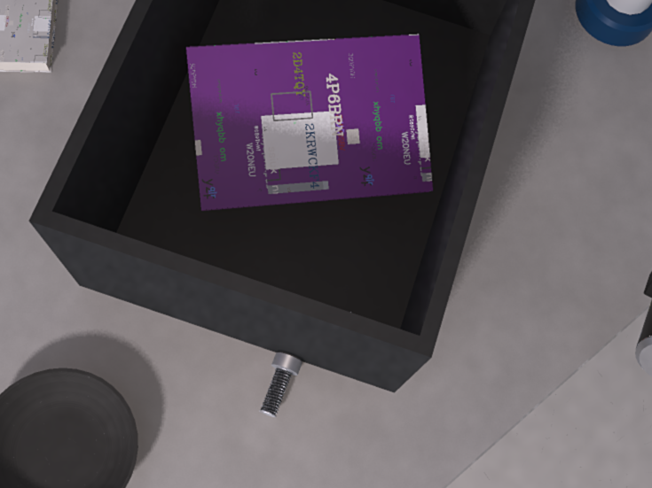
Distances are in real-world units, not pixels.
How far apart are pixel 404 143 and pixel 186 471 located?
0.343 meters

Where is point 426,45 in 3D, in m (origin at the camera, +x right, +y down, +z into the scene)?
(0.103, -0.205, 0.846)

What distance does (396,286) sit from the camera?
2.496 feet

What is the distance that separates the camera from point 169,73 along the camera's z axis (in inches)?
29.86

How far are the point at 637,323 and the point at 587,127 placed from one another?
1.053m

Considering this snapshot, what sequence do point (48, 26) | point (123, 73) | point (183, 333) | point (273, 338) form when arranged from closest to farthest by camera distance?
point (123, 73)
point (273, 338)
point (183, 333)
point (48, 26)

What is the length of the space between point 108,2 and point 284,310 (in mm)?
434

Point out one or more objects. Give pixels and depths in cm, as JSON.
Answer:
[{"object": "bowl", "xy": [55, 446], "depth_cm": 69.2}, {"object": "bolt", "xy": [279, 381], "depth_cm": 70.9}, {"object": "book", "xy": [309, 120], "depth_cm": 72.0}]

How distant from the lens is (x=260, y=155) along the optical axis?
71.4 centimetres

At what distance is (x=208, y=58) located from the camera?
70.9 centimetres

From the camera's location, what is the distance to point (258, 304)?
1.936ft

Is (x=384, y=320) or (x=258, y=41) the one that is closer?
(x=384, y=320)

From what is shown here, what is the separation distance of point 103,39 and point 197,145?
202mm

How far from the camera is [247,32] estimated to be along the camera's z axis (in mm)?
835

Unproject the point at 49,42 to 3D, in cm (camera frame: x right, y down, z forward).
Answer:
(-27.1, -19.8, 80.7)

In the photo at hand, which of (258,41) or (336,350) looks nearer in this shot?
(336,350)

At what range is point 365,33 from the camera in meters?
0.845

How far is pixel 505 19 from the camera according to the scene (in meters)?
0.747
